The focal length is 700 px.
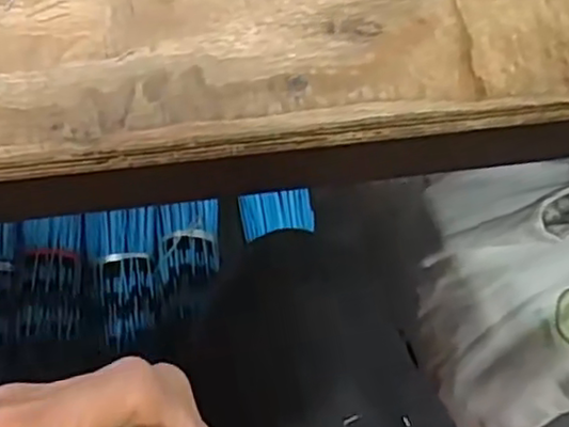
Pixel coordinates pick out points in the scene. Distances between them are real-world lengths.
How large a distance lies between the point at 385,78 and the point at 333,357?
147 mm

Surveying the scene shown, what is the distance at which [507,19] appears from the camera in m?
0.312

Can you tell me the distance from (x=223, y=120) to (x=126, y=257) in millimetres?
734

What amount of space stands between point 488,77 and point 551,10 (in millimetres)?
51

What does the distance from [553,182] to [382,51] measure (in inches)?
16.13

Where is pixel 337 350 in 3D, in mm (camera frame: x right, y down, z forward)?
(25, 69, 361)

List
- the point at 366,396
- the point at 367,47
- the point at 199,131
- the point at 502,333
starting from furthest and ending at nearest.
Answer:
1. the point at 502,333
2. the point at 366,396
3. the point at 367,47
4. the point at 199,131

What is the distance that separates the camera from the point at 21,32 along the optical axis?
0.275 meters

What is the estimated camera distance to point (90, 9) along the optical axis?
0.936 feet

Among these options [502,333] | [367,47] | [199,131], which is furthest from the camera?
[502,333]

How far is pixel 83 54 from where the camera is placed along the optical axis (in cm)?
27.3

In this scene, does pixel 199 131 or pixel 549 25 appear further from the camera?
pixel 549 25

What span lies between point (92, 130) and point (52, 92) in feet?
0.078

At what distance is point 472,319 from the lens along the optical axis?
69.4 centimetres

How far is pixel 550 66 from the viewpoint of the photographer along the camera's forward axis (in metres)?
0.304

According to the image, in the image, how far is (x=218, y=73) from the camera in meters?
0.277

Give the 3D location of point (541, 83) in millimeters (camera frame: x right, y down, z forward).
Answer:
(102, -53, 299)

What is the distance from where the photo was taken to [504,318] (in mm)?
663

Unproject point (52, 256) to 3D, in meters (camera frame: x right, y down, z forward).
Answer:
(-0.325, 0.061, 0.941)

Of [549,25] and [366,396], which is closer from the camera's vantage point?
[549,25]

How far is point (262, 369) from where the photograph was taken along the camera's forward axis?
14.48 inches

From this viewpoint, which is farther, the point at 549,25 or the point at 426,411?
the point at 426,411
